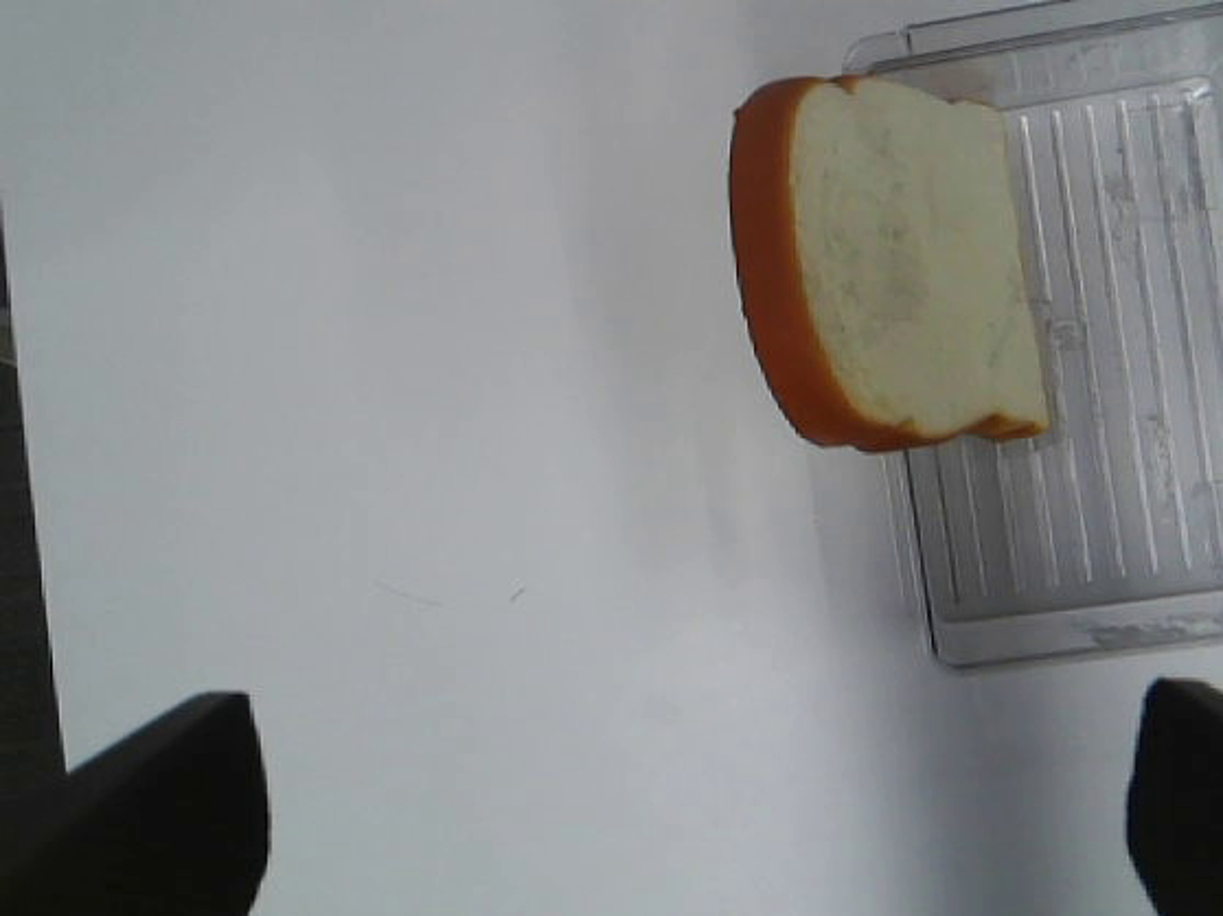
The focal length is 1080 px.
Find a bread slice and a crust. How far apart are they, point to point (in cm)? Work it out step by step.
Bread slice: at (873, 220), depth ≈ 28.6 cm
Crust: at (785, 340), depth ≈ 26.5 cm
Difference across the image ≈ 4.2 cm
Depth difference = 28.6 - 26.5 = 2.1 cm
Total distance = √(difference across the image² + depth difference²) = √(4.2² + 2.1²) = 4.7 cm
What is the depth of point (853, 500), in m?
0.379
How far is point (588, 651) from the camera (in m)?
0.386
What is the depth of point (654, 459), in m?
0.385
